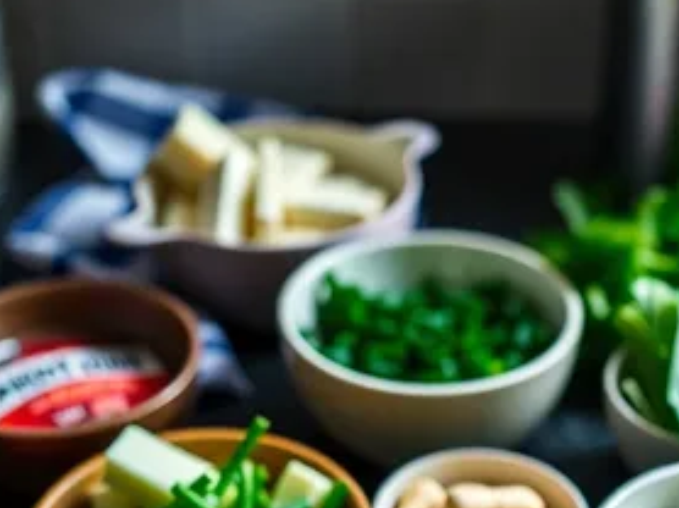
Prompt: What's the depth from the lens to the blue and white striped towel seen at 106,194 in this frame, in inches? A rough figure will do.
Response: 41 inches

